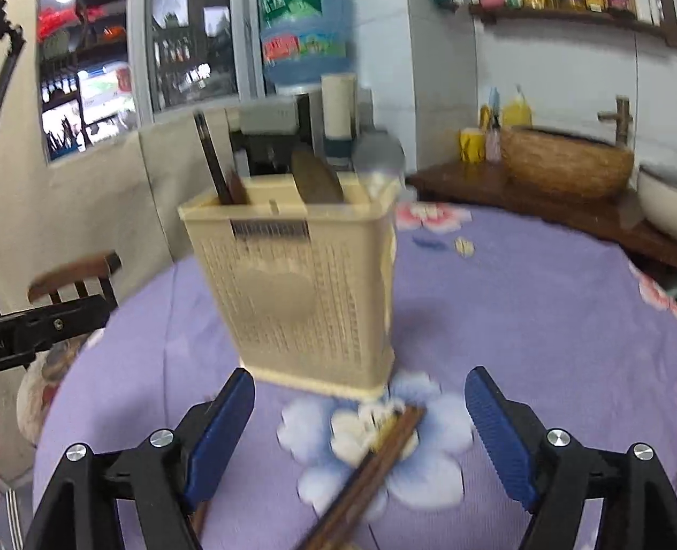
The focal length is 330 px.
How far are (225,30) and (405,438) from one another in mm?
1276

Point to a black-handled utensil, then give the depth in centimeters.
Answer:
(212, 157), 23.4 centimeters

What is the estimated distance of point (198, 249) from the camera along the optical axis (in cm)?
21.7

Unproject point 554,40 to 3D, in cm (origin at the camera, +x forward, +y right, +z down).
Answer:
(68.8, 68.4, -77.5)

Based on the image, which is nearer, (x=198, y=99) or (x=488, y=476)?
(x=488, y=476)

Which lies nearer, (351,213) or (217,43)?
(351,213)

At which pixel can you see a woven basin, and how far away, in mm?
[568, 165], 552 mm

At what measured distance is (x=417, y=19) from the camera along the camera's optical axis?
2.297ft

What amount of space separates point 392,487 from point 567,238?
47.1cm

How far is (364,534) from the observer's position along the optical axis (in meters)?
0.152

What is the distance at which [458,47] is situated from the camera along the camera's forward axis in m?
0.850

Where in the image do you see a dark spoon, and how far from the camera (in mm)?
[317,181], 223 mm

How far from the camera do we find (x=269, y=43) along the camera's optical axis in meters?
0.763

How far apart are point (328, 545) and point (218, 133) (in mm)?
1094

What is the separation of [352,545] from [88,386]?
31.3 cm

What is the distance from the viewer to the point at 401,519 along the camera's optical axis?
0.517 feet

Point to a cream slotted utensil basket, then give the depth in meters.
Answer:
[300, 290], 0.205 meters

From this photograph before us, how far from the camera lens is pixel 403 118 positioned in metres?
0.862

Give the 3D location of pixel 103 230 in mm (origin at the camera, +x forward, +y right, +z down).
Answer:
(795, -705, -134)

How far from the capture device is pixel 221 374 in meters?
0.285

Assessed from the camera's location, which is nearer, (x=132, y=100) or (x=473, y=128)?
(x=132, y=100)
